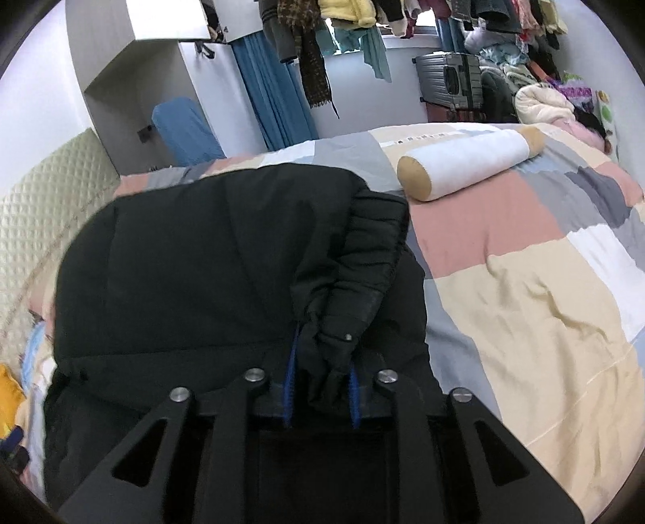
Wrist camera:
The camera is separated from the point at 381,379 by 7.3 cm.
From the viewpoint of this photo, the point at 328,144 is 61.0 cm away.
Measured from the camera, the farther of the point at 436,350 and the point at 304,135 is the point at 304,135.
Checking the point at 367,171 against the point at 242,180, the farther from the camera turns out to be the point at 367,171.
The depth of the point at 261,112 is 167.9 cm.
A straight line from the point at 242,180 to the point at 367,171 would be 35.9 cm long.
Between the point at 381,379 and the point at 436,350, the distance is 13.3 cm.
